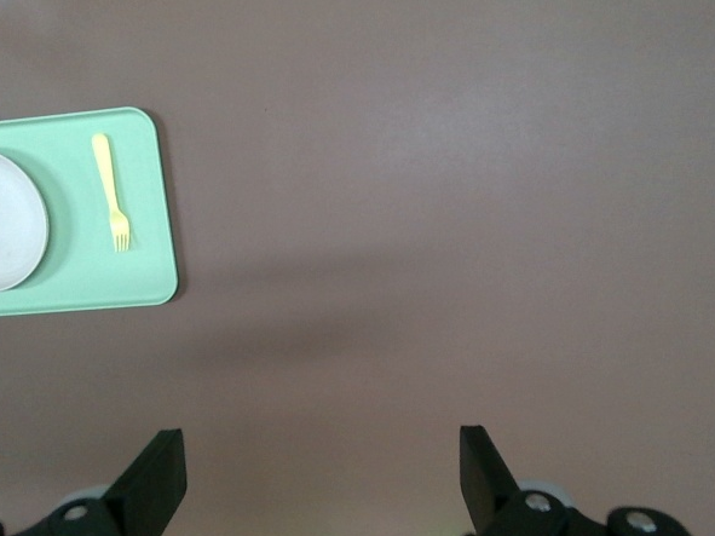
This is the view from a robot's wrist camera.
What's the range from the camera to the plate @ (6,220)?
A: 1352 millimeters B: 642 millimeters
B
Please report the distance between the lens and the tray @ (85,281).
A: 1065 millimeters B: 653 millimeters
B
is the surface at (670,46) closer than 300 millimeters to the camera
A: Yes B: No
B
I'd like the distance from the camera to the surface at (235,231).
A: 630 millimeters B: 1348 millimeters
A
From where this photo was taken, how far away is the fork @ (109,188)?
A: 2969 millimeters B: 1364 millimeters C: 626 millimeters D: 288 millimeters
C
Where along the depth axis is the surface at (205,340), counting from the camera?
A: 971 millimeters B: 660 millimeters C: 2104 millimeters D: 1429 millimeters
B
So how far away from us is the surface at (581,69) in this picture?
A: 566 millimeters B: 141 millimeters C: 282 millimeters D: 1137 millimeters
A
